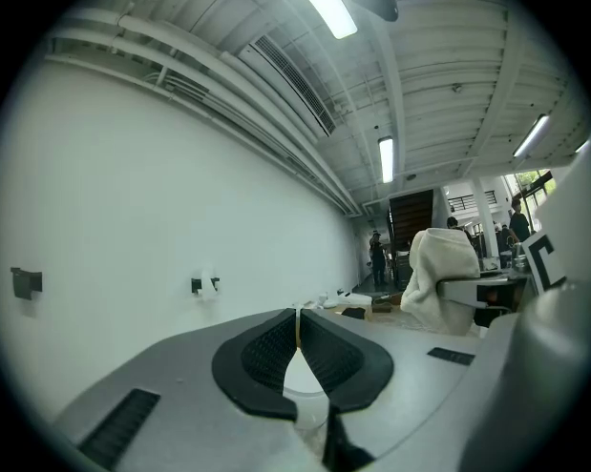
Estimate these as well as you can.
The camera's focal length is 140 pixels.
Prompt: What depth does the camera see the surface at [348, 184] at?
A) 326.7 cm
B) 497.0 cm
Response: A) 326.7 cm

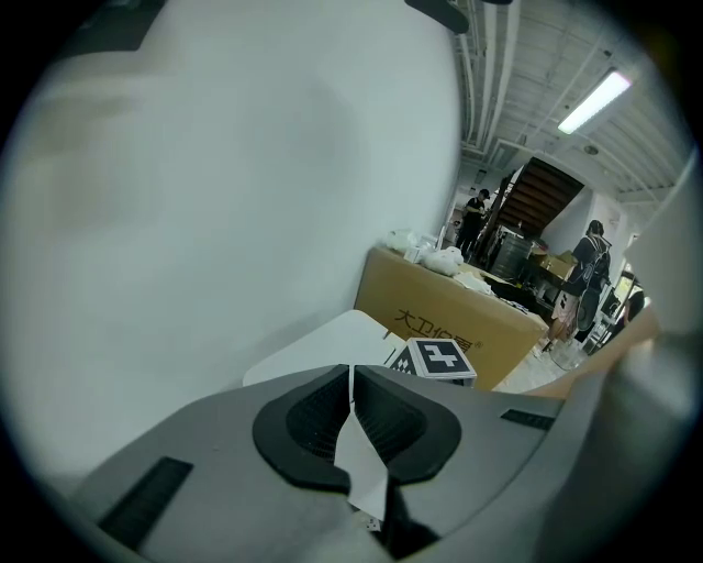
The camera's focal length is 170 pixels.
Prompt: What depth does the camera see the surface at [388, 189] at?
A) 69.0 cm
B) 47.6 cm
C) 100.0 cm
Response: A) 69.0 cm

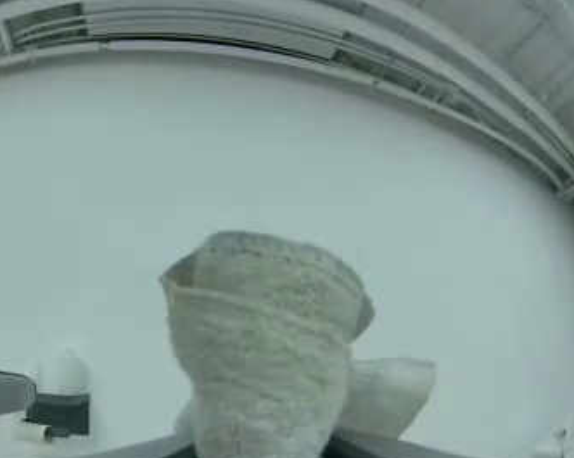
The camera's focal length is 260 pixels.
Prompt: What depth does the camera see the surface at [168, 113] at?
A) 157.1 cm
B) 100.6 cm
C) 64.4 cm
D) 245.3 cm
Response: B) 100.6 cm

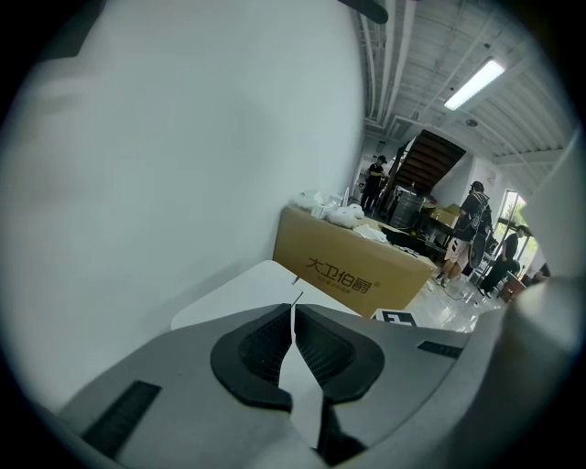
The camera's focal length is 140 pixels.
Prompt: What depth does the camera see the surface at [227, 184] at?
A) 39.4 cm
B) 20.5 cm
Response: A) 39.4 cm

